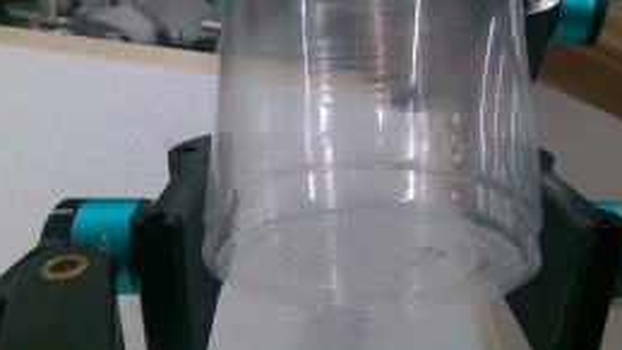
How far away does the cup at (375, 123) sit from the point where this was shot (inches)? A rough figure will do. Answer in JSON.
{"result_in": 3}
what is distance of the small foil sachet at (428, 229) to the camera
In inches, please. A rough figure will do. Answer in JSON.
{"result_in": null}
